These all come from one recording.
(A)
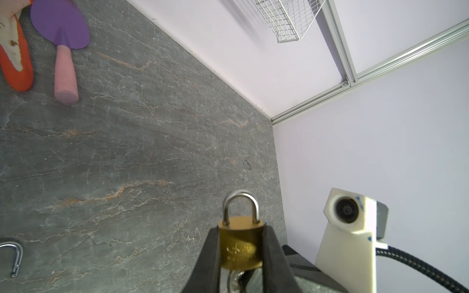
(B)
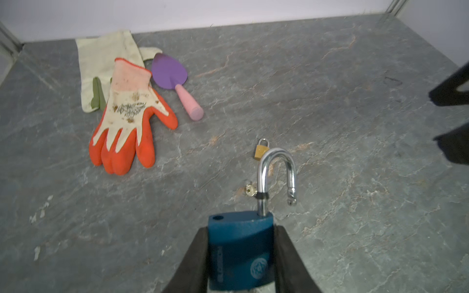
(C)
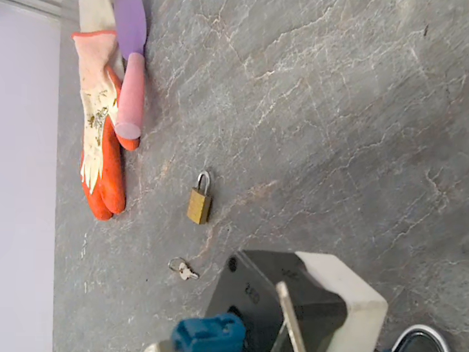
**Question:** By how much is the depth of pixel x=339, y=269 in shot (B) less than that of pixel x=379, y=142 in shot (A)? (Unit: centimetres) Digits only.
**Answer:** 38.1

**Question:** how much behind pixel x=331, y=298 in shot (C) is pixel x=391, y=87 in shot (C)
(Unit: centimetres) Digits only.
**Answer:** 12.6

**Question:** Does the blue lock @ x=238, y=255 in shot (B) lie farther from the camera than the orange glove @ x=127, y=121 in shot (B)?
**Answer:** no

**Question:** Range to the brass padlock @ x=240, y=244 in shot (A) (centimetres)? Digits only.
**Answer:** 7.9

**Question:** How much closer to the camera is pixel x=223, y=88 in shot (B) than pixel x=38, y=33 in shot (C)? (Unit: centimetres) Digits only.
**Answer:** 56.1

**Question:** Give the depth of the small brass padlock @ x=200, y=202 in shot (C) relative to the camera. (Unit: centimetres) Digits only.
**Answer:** 39.3

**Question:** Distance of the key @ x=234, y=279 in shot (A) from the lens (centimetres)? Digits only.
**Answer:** 6.1

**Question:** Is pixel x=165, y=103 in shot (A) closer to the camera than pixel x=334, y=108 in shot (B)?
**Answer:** no

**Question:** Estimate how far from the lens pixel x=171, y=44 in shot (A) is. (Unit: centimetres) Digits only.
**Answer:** 49.1

